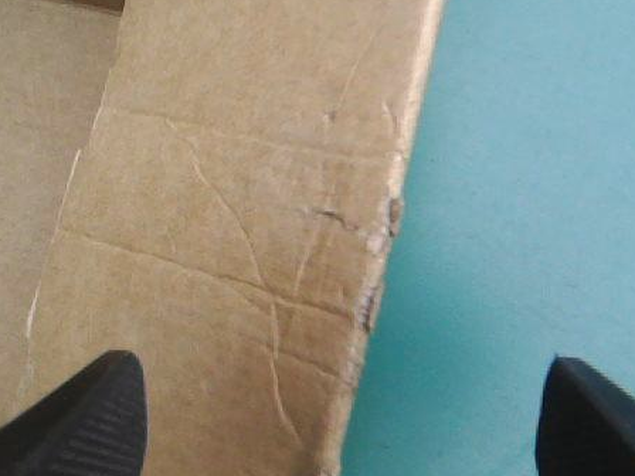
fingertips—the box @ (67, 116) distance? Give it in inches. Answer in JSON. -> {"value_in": 8.2}
